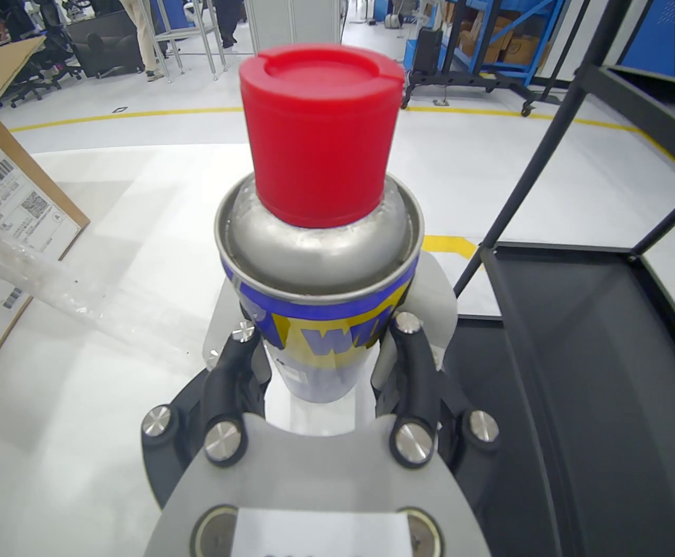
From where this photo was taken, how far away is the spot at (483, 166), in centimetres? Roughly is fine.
around 143 cm

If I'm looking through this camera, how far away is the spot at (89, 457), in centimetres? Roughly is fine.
around 18 cm

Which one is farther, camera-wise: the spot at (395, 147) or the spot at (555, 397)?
the spot at (395, 147)

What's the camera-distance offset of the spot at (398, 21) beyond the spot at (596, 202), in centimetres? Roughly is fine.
around 254 cm

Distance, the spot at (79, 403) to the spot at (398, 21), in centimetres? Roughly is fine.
around 551 cm

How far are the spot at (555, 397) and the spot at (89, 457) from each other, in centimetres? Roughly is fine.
around 58 cm

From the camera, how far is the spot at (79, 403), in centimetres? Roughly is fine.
around 20 cm

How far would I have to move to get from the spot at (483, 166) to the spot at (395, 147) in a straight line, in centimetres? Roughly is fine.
around 54 cm

